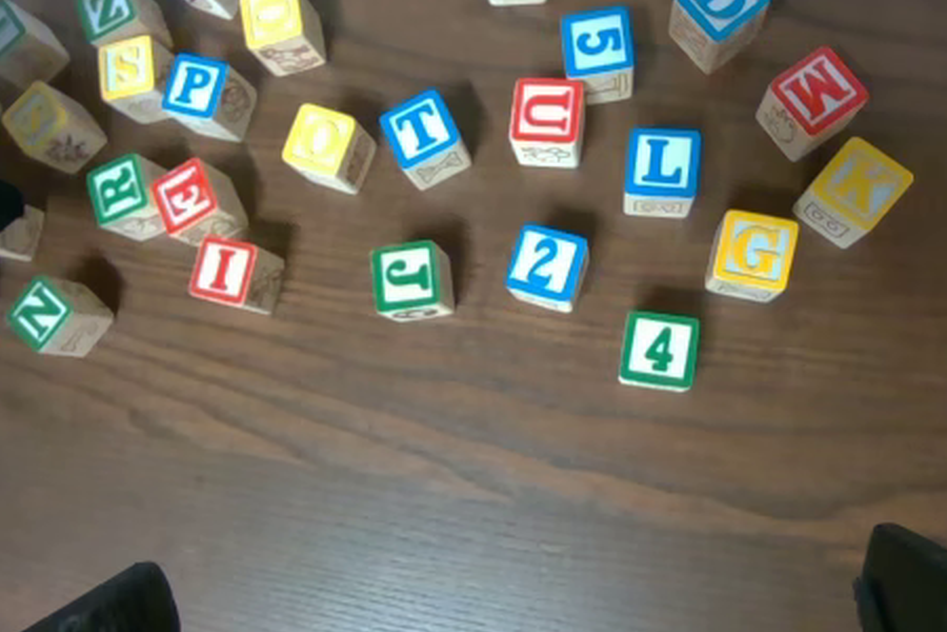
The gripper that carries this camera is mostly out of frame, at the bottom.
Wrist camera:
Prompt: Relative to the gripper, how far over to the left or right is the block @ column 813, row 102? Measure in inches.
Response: 5.2 inches to the right to line up with the block @ column 813, row 102.

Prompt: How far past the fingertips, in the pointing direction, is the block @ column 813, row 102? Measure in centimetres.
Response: That'd be 23.3 centimetres.

